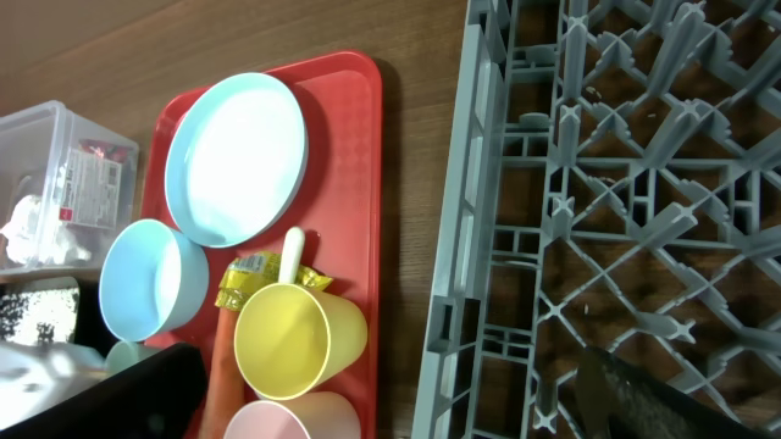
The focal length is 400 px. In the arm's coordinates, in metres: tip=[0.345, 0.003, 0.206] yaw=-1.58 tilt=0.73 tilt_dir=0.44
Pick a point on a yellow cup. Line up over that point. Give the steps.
Yellow cup: pixel (299, 340)
Going straight down, the gripper lands at: (491, 327)
Gap right in the picture ~ -0.154 m
Gap up in the picture ~ -0.014 m
Picture right, in the arm's axes = (cos(yaw), sin(yaw)) = (cos(-1.58), sin(-1.58)) = (-0.009, -1.000)
Picture up, in the arm's axes = (-sin(yaw), cos(yaw)) = (1.000, -0.009)
Move = gap right * picture right + gap up * picture up = -0.154 * (-0.009, -1.000) + (-0.014) * (1.000, -0.009) = (-0.013, 0.154) m
Target = tip + move = (0.345, 0.003) + (-0.013, 0.154) = (0.332, 0.157) m
Length of the move = sqrt((-0.013)**2 + 0.154**2) = 0.155 m
Already lined up (within 0.02 m)? 0.155 >= 0.02, so no
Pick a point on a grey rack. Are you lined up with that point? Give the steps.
Grey rack: pixel (465, 273)
Going straight down, the gripper lands at: (491, 327)
Gap right in the picture ~ -0.007 m
Gap up in the picture ~ 0.034 m
Picture right, in the arm's axes = (cos(yaw), sin(yaw)) = (cos(-1.58), sin(-1.58)) = (-0.009, -1.000)
Picture up, in the arm's axes = (-sin(yaw), cos(yaw)) = (1.000, -0.009)
Move = gap right * picture right + gap up * picture up = -0.007 * (-0.009, -1.000) + 0.034 * (1.000, -0.009) = (0.034, 0.007) m
Target = tip + move = (0.345, 0.003) + (0.034, 0.007) = (0.379, 0.010) m
Length of the move = sqrt(0.034**2 + 0.007**2) = 0.035 m
Lined up (within 0.02 m)? 0.035 >= 0.02, so no
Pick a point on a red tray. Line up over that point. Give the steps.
Red tray: pixel (334, 83)
Going straight down, the gripper lands at: (491, 327)
Gap right in the picture ~ -0.141 m
Gap up in the picture ~ 0.229 m
Picture right, in the arm's axes = (cos(yaw), sin(yaw)) = (cos(-1.58), sin(-1.58)) = (-0.009, -1.000)
Picture up, in the arm's axes = (-sin(yaw), cos(yaw)) = (1.000, -0.009)
Move = gap right * picture right + gap up * picture up = -0.141 * (-0.009, -1.000) + 0.229 * (1.000, -0.009) = (0.230, 0.139) m
Target = tip + move = (0.345, 0.003) + (0.230, 0.139) = (0.575, 0.142) m
Length of the move = sqrt(0.230**2 + 0.139**2) = 0.269 m
Already lined up (within 0.02 m)? 0.269 >= 0.02, so no
